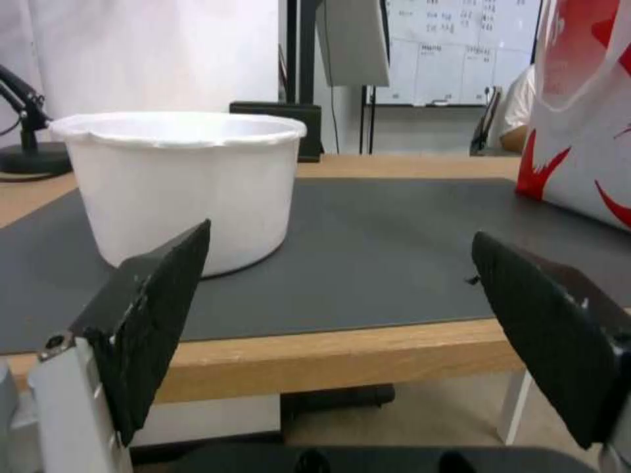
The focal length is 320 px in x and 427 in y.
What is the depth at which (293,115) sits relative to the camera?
0.685m

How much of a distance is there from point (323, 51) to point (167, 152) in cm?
187.6

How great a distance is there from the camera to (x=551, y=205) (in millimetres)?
505

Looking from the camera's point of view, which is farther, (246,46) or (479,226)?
(246,46)

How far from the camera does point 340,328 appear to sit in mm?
234

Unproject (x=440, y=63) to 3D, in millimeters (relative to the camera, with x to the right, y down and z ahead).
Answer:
(1079, -1118, 2739)

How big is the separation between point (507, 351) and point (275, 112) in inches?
22.13

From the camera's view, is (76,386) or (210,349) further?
(210,349)

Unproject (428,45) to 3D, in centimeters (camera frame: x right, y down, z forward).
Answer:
(95.7, -120.7, 268.2)

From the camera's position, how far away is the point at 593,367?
7.3cm

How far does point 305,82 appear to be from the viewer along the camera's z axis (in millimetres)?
920

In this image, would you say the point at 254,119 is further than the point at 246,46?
No

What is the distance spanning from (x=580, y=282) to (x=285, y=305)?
19.6 cm

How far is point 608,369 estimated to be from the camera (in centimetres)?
6.9

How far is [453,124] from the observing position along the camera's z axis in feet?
9.935

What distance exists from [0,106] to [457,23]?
9.734 feet

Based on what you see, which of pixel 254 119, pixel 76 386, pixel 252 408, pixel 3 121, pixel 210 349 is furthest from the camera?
pixel 252 408

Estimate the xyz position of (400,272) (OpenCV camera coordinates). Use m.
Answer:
(0.081, 0.026, 0.304)

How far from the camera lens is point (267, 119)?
1.304 feet

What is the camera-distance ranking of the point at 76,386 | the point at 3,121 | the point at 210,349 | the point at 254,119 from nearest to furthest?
the point at 76,386 → the point at 210,349 → the point at 254,119 → the point at 3,121

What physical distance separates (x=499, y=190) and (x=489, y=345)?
0.411 m

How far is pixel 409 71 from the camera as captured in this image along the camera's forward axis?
270.4 centimetres

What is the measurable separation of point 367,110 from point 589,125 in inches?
96.60
